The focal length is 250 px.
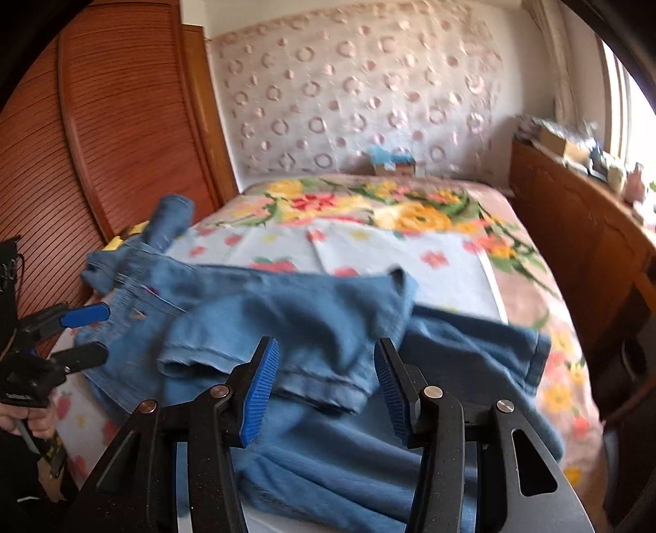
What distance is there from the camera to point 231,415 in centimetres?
6.7

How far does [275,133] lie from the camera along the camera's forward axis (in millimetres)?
1874

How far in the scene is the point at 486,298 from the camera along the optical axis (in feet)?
0.806

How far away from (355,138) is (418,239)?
1.764m

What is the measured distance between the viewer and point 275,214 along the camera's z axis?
1.095 meters

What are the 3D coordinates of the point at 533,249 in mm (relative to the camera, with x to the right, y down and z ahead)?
(753, -117, 727)

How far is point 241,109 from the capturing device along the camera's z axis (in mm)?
1769

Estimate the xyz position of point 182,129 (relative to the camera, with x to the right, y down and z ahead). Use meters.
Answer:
(-0.704, -0.741, 0.973)

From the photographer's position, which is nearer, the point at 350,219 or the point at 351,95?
the point at 350,219

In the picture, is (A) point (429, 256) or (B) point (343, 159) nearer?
(A) point (429, 256)

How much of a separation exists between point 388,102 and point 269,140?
101.0 cm

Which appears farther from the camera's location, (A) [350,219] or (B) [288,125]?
(B) [288,125]

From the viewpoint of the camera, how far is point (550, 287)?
0.566 metres

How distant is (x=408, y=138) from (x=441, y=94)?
446mm

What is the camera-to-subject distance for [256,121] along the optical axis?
1.821 m

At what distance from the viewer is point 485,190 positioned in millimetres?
1150

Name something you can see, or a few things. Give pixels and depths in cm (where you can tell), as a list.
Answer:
- pants (308,311)
- flowered blanket (410,213): 99.0 cm
- slatted wooden door (102,143)
- small box (393,163): 166.4 cm

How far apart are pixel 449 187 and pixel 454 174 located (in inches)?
28.48
